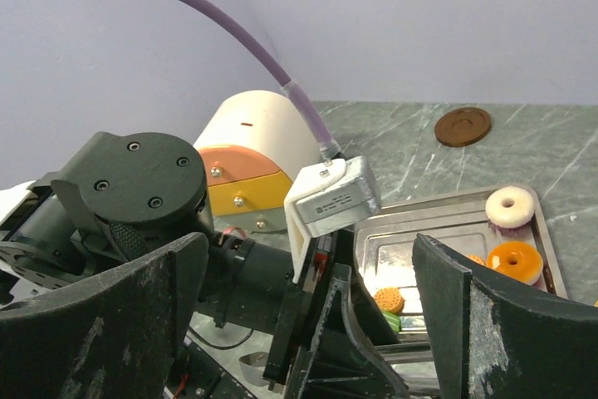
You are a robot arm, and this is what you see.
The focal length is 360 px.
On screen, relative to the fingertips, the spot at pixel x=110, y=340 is lower.
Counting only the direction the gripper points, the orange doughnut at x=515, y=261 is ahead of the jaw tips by 6.8 inches.
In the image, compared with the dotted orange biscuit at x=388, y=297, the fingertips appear higher.
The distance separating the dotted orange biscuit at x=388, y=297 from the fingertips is 17.5 inches.
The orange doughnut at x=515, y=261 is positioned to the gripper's right.
